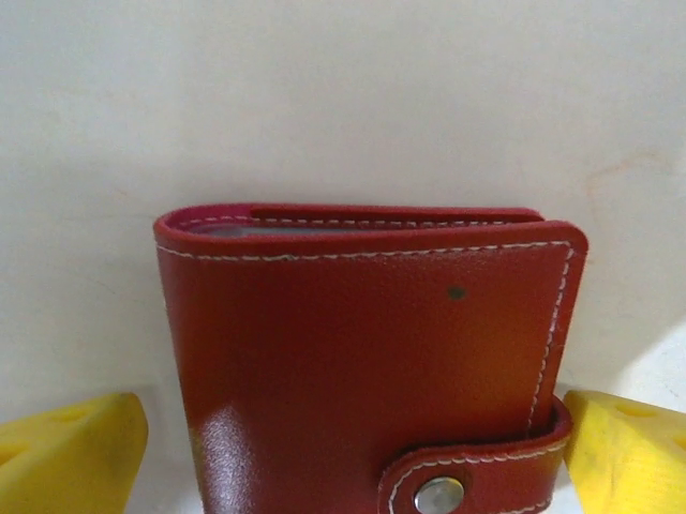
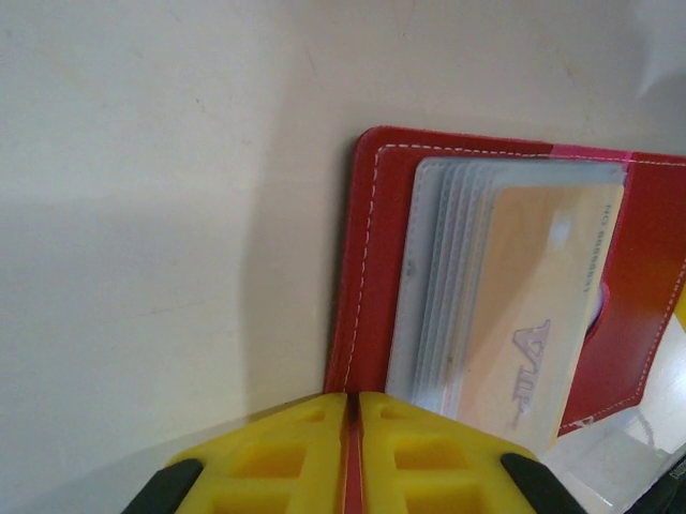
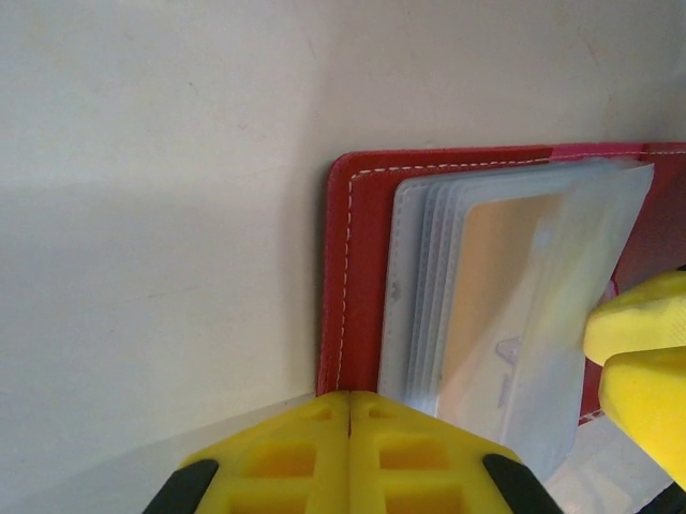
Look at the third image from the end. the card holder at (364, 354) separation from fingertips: 1 in
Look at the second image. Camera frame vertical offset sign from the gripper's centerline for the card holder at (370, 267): up
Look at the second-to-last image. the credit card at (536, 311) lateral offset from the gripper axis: 2 in right
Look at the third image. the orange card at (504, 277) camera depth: 4 in
